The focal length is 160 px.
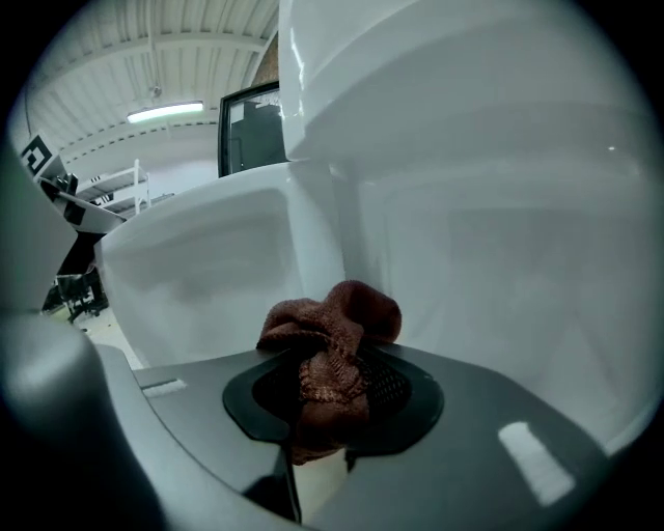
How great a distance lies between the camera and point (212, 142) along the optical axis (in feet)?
7.08

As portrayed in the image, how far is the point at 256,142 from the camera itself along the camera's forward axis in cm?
50.9

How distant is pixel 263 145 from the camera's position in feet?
1.69

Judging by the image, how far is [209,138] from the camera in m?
2.11
